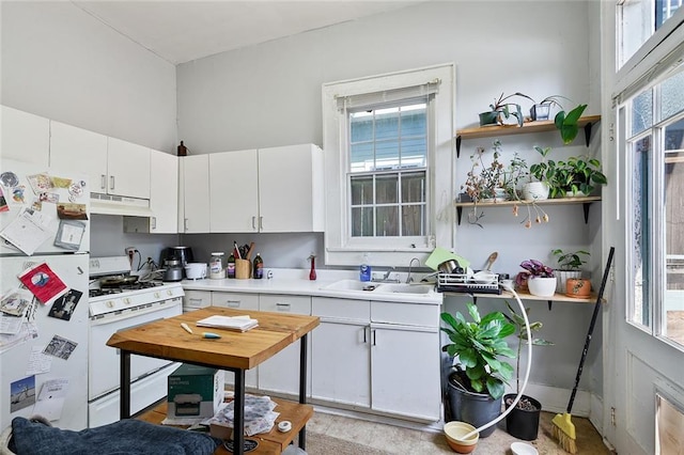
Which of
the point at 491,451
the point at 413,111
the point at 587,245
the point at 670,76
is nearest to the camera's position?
the point at 670,76

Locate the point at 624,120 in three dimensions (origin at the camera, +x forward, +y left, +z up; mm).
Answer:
(2031, -1742, 662)

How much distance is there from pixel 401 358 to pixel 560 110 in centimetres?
219

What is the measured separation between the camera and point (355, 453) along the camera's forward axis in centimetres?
205

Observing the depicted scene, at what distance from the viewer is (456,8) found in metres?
2.76

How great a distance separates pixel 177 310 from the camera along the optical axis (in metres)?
2.88

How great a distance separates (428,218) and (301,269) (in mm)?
1301

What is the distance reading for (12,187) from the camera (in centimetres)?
178

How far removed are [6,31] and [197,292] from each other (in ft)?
7.69

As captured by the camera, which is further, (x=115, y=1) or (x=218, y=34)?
(x=218, y=34)

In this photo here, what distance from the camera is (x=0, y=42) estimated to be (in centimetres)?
232

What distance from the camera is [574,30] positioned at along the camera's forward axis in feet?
8.07

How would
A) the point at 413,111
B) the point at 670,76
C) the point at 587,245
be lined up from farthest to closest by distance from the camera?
the point at 413,111 > the point at 587,245 > the point at 670,76

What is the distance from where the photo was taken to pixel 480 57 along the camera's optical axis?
8.85 feet

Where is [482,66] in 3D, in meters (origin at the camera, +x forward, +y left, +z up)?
(2.69, -1.15, 1.31)

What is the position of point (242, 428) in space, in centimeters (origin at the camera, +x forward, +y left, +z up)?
(120, 36, -73)

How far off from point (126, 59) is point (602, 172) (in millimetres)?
4186

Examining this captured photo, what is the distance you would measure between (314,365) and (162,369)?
50.7 inches

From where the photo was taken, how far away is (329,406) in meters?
2.52

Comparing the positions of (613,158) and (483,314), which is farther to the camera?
(483,314)

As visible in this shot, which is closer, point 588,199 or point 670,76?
point 670,76

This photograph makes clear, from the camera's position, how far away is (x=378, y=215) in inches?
121

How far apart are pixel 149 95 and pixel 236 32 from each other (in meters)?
1.14
